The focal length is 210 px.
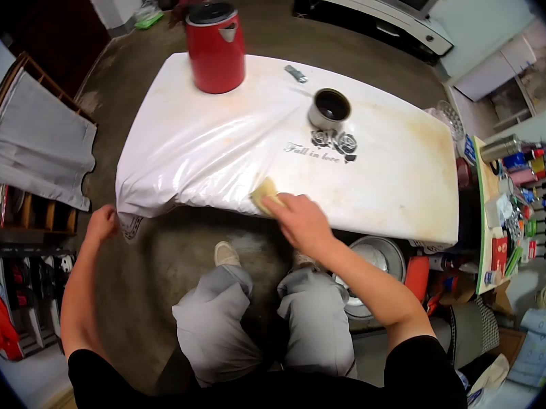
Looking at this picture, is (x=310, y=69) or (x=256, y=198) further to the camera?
(x=310, y=69)

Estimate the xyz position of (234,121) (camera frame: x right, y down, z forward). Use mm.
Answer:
(-92, -198, 475)

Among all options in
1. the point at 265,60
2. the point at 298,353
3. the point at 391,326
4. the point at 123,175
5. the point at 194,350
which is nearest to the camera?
the point at 391,326

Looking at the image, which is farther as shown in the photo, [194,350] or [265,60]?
[265,60]

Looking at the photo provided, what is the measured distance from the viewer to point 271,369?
422 mm

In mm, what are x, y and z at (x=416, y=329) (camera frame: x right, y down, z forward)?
(242, 214, 249)

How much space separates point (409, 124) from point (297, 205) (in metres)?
0.486

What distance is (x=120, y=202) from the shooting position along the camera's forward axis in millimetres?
462

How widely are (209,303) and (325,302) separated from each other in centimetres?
23.5

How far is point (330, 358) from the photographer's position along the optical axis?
1.135 feet

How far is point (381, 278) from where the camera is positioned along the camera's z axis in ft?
1.103

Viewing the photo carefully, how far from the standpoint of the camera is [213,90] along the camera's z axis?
0.457 meters

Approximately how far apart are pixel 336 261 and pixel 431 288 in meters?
1.037

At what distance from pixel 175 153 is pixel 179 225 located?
0.532 metres

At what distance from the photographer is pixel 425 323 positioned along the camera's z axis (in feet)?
0.829

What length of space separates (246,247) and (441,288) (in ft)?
3.471

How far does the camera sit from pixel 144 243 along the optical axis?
2.840 ft

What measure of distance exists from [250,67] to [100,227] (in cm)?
56.8

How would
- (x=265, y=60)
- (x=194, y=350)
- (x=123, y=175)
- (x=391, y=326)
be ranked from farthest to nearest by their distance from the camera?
(x=265, y=60) > (x=123, y=175) > (x=194, y=350) > (x=391, y=326)

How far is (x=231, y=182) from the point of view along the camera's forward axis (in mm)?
463

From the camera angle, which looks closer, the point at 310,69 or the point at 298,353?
the point at 298,353

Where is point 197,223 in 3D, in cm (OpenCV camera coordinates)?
(-34.0, 8.6, 89.9)

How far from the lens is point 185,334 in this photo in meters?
0.349
